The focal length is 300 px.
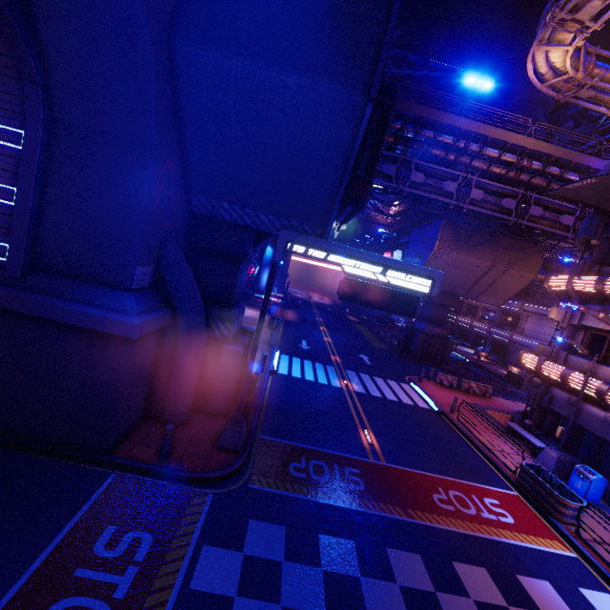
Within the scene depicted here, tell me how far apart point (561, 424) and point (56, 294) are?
22641 millimetres

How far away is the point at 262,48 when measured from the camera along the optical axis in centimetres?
726

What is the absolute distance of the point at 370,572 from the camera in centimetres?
718

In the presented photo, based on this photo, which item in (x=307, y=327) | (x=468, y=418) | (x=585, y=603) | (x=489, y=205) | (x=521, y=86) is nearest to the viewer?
(x=585, y=603)

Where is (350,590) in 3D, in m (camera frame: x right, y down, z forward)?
(0.99, 6.22, 6.64)

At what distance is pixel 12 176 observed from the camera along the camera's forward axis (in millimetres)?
7699

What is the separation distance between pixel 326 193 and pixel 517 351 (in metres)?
45.2

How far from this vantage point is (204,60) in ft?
24.2

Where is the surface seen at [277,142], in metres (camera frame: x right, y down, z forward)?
(-0.77, -4.59, 8.61)

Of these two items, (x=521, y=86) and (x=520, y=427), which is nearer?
(x=520, y=427)

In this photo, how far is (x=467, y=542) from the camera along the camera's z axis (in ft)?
29.1

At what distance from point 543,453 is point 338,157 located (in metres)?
16.3

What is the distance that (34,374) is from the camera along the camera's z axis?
315 inches

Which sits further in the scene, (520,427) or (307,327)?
(307,327)

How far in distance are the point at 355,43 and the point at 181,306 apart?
8.49 metres

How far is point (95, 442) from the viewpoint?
8297mm

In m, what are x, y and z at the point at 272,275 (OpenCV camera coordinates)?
(-1.02, -0.90, 9.49)

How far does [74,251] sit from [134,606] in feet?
25.8

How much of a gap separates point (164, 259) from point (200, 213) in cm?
250

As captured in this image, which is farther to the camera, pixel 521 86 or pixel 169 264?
pixel 521 86

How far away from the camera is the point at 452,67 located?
336 inches

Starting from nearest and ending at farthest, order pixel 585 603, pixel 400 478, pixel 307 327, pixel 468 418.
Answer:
pixel 585 603, pixel 400 478, pixel 468 418, pixel 307 327

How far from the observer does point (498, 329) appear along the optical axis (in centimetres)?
4612
